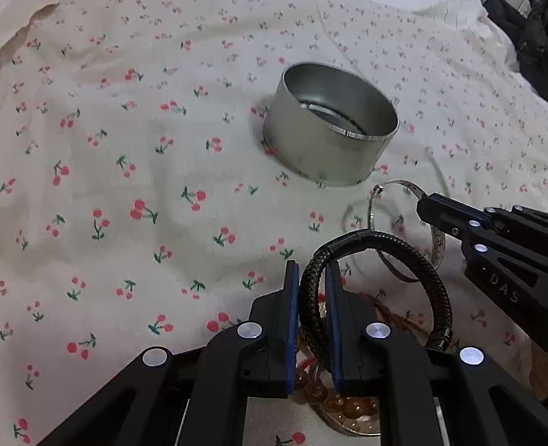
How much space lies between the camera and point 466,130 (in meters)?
0.301

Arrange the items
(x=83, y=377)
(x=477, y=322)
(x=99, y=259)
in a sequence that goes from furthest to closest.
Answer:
(x=477, y=322)
(x=99, y=259)
(x=83, y=377)

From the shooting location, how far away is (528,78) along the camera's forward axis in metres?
0.577

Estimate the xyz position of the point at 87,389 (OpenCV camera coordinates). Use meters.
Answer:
(-0.091, 0.081, 0.112)

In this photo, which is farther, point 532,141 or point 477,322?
point 532,141

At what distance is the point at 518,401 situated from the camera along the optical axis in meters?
0.042

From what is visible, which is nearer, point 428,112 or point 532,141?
point 428,112

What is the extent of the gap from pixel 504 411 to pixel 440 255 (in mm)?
176

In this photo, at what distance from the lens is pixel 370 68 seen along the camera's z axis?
0.327 m

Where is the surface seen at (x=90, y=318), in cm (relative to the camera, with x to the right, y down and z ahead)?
(-9.9, 5.2, 13.8)

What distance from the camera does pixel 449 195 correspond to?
24.1 centimetres

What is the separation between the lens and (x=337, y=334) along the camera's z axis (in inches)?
3.16

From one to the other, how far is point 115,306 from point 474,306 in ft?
0.764

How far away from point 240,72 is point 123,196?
16.2cm

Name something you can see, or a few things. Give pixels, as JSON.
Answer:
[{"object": "round silver tin", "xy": [332, 122]}, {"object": "black braided bracelet", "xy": [435, 282]}, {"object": "bangle", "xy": [382, 195]}]

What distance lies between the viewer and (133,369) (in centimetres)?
6.5

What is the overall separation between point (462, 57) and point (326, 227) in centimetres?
50.9

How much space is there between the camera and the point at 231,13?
1.007ft
